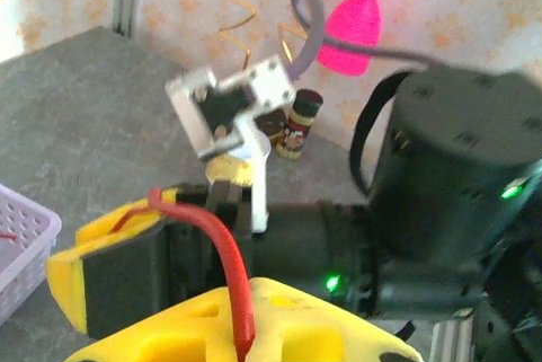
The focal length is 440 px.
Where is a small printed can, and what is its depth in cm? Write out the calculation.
Position in the image: (308, 103)
Opposite edges: (287, 156), (312, 90)
Apparent size = √((312 - 287)² + (156 - 90)²) = 71 px
True size ≈ 10.7 cm
Depth = focal length · true size / apparent size = 440 · 10.7 / 71 = 66.3 cm
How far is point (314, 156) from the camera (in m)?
0.698
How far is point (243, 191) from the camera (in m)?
0.206
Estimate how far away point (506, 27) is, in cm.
59.6
